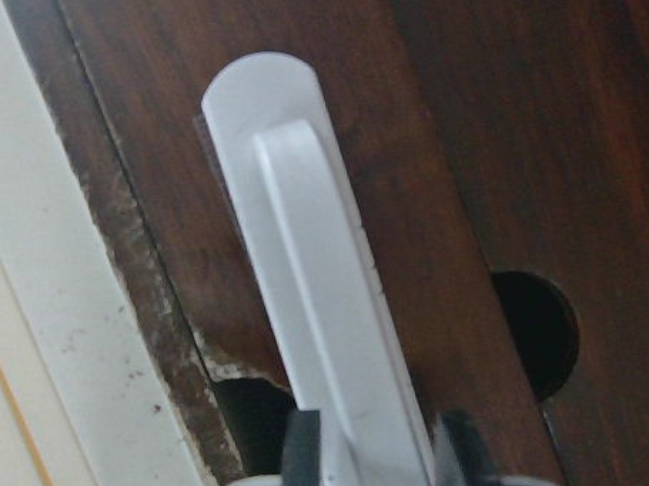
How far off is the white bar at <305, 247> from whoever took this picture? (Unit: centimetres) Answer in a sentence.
The z-distance from the camera to the white bar at <305, 247> is 14.7 centimetres.

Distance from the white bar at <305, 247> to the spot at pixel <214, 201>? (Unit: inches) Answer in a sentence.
The distance separating the spot at pixel <214, 201> and the white bar at <305, 247> is roughly 1.5 inches.

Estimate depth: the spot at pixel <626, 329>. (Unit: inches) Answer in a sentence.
From where the picture was taken, the spot at pixel <626, 329> is about 7.3 inches away.

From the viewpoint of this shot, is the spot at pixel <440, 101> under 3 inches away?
no

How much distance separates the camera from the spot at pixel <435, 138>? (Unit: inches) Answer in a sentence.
The estimated depth of the spot at pixel <435, 138> from the camera is 7.0 inches.

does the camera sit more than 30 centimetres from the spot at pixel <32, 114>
no

